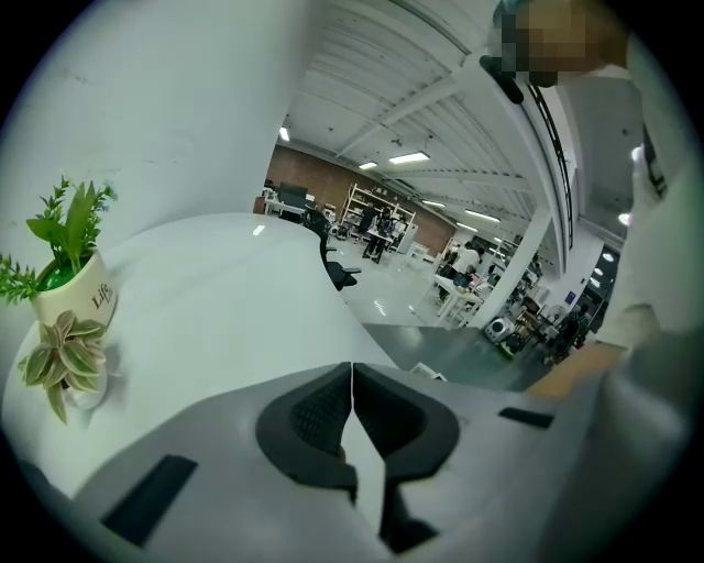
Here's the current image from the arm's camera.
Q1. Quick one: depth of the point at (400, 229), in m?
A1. 4.738

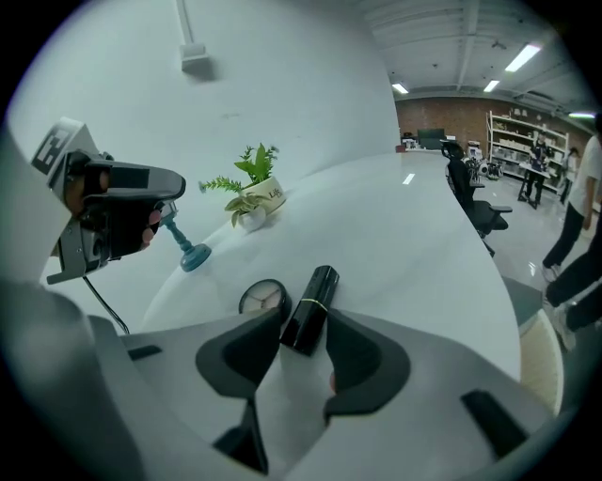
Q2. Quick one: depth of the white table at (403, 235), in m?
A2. 0.160

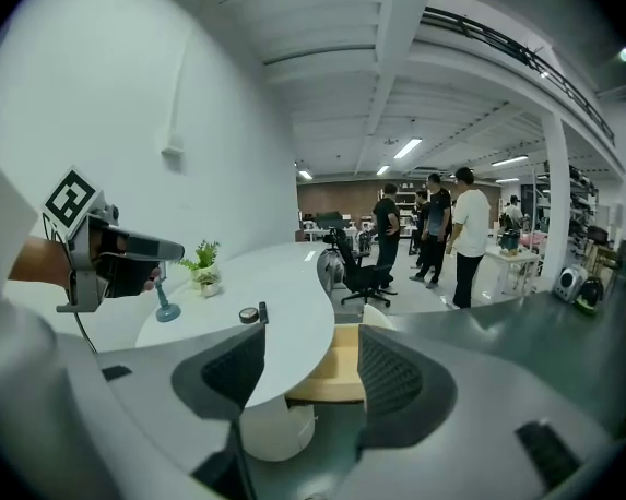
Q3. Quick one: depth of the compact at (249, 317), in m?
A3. 0.368

